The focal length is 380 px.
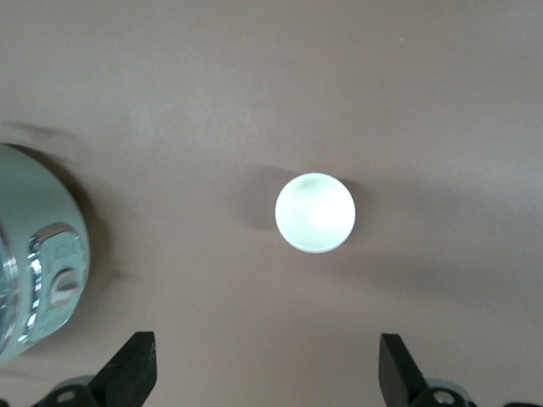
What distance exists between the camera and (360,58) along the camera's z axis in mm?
424

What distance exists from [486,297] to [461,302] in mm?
31

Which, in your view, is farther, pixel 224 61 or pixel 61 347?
pixel 61 347

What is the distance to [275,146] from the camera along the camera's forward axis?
444mm

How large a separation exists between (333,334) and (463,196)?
22.9 cm

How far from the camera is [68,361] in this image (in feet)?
1.638

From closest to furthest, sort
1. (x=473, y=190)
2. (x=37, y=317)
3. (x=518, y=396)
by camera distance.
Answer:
(x=37, y=317) → (x=473, y=190) → (x=518, y=396)

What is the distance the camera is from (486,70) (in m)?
0.415

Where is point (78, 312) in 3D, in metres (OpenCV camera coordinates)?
(-0.244, 0.138, 0.489)

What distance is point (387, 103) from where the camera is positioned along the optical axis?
42.8 centimetres

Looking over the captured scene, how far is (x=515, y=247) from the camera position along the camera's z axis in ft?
1.436

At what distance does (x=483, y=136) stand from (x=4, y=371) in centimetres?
66.8

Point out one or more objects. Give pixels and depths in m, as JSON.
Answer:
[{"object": "shiny pot", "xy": [19, 250], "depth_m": 0.348}]

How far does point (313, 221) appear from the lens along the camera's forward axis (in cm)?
37.9

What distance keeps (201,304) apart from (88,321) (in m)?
0.148

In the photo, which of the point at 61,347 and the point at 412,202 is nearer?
the point at 412,202

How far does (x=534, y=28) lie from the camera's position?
0.406 metres

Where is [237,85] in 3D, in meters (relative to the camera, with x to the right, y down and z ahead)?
(-0.038, -0.134, 0.438)
